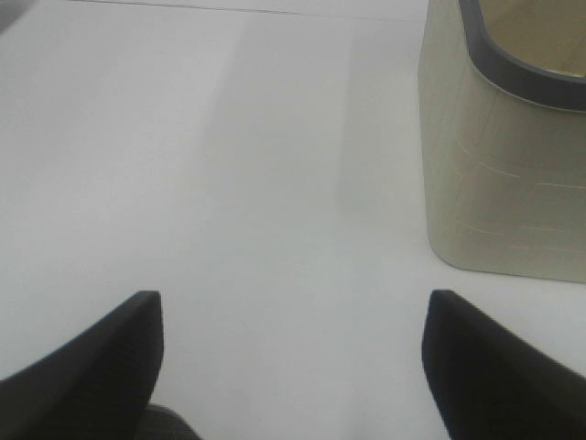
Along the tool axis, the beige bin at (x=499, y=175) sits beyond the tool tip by 7 in.
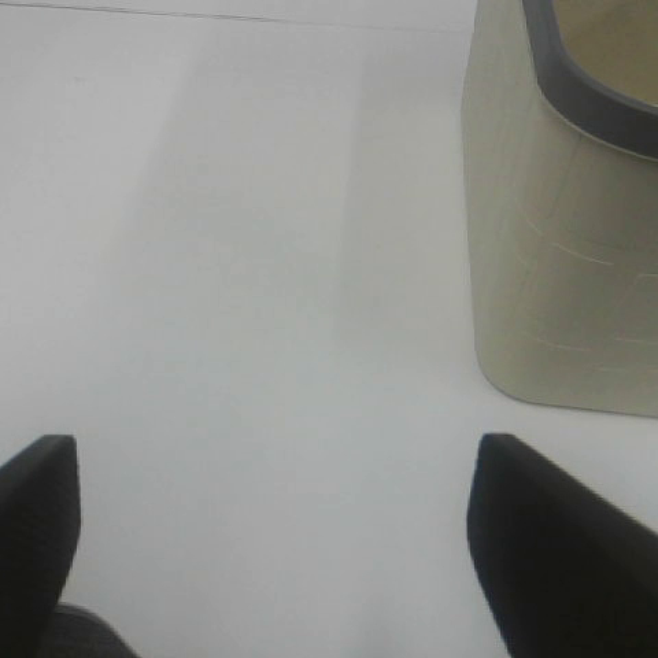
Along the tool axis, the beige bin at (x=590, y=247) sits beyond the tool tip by 7 in.
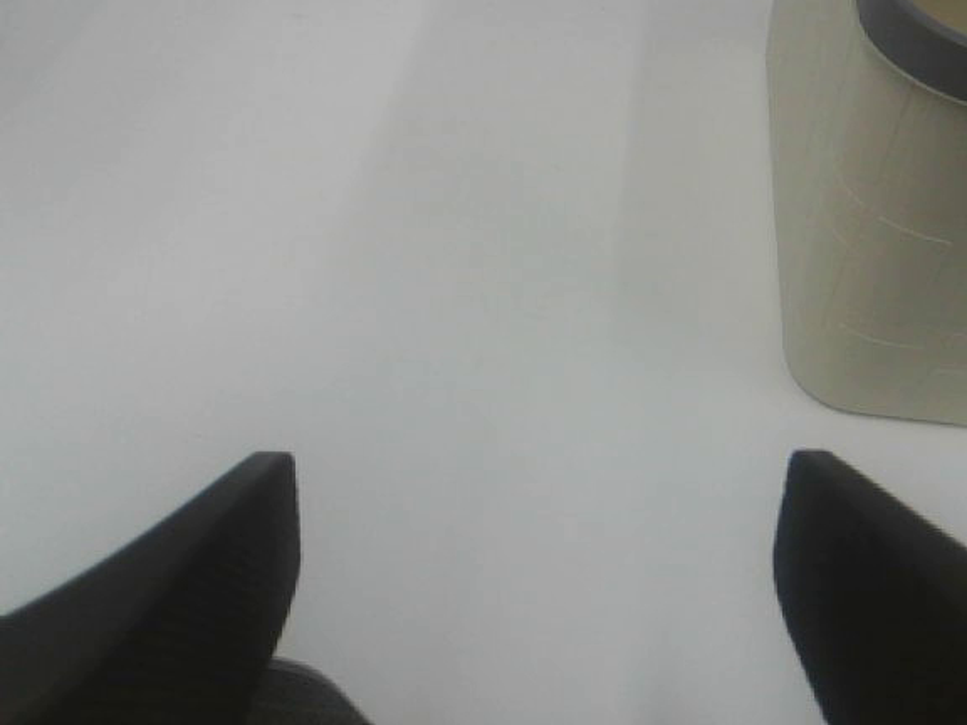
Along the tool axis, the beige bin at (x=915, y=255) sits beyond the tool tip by 7 in.
